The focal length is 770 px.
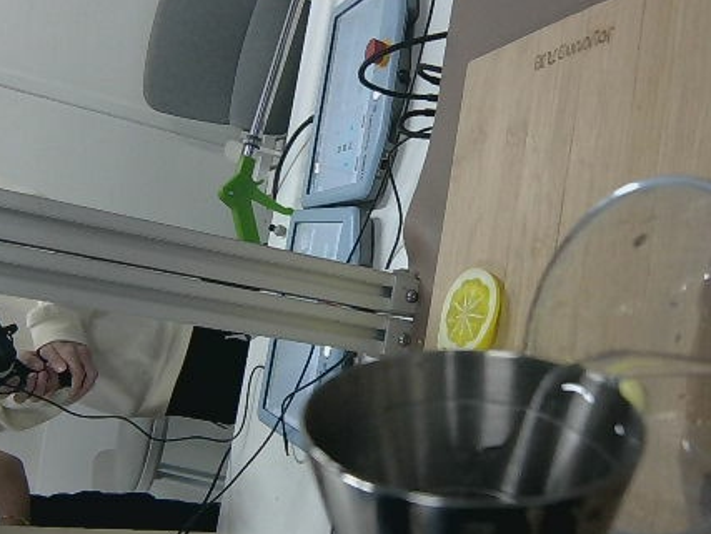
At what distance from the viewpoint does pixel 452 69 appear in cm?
61.6

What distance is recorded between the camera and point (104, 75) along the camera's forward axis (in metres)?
2.412

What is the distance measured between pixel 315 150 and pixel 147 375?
641 millimetres

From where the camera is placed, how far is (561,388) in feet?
0.614

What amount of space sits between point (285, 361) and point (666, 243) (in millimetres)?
907

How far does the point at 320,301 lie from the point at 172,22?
180.5 centimetres

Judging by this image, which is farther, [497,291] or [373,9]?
[373,9]

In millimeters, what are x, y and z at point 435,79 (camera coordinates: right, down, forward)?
(77, -181, 738)

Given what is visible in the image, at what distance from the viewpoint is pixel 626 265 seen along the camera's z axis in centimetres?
15.0

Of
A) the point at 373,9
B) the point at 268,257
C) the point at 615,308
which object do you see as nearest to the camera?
the point at 615,308

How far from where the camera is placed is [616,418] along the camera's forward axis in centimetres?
16.3

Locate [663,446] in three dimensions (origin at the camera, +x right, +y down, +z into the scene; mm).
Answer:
(63, 37, 155)

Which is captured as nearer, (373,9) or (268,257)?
(268,257)

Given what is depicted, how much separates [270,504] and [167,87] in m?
1.452

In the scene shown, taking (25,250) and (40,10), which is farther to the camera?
(40,10)

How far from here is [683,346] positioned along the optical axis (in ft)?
0.522

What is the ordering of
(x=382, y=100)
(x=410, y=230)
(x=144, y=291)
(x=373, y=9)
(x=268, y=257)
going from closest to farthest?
1. (x=144, y=291)
2. (x=268, y=257)
3. (x=410, y=230)
4. (x=382, y=100)
5. (x=373, y=9)

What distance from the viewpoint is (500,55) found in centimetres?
52.5

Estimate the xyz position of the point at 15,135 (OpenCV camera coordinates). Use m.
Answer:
(-0.990, -0.385, 2.306)

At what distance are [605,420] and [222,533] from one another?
3.763 feet

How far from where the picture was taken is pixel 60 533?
1.119 meters

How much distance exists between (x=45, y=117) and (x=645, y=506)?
8.039 feet

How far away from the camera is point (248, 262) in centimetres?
53.3
